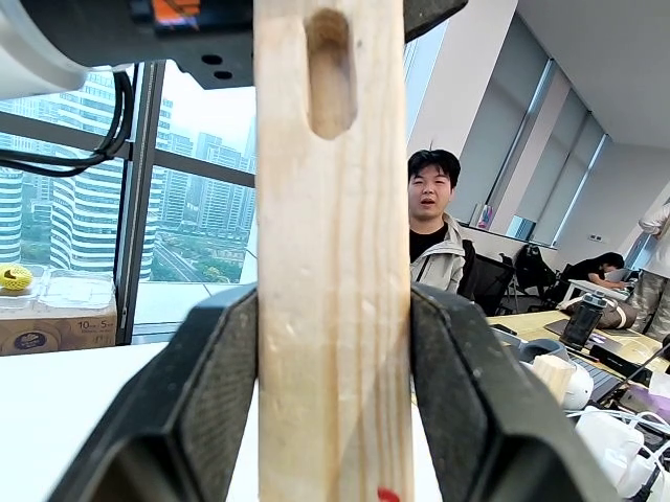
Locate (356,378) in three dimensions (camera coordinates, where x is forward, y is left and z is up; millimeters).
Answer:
(83, -6, -28)

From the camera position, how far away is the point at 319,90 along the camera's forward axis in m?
0.09

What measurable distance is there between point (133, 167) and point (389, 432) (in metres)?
1.41

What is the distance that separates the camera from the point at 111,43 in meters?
0.12

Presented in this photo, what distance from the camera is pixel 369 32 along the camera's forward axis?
0.08 meters

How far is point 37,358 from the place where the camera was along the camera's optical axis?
0.40m

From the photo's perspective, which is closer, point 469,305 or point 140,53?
point 469,305

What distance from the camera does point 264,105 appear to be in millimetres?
85

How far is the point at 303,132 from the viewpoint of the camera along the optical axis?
3.33 inches

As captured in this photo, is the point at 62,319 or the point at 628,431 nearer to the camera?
the point at 628,431

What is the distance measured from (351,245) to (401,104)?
40mm

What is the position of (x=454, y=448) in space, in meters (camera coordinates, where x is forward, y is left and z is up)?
(0.063, -0.024, -0.035)

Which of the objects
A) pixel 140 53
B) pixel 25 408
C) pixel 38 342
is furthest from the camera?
pixel 38 342

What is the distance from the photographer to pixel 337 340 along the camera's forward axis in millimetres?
83

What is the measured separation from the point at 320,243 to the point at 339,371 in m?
0.03

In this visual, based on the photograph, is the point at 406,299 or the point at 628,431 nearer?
the point at 406,299

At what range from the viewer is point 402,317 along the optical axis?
83mm

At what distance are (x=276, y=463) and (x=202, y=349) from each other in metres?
0.04

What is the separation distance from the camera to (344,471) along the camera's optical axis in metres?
0.08

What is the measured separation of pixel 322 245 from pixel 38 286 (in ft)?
5.02

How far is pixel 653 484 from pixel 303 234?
60.9cm

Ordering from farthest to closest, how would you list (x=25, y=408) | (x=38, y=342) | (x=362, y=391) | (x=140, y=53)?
1. (x=38, y=342)
2. (x=25, y=408)
3. (x=140, y=53)
4. (x=362, y=391)

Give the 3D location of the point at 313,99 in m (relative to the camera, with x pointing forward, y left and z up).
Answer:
(0.090, 0.006, 0.048)
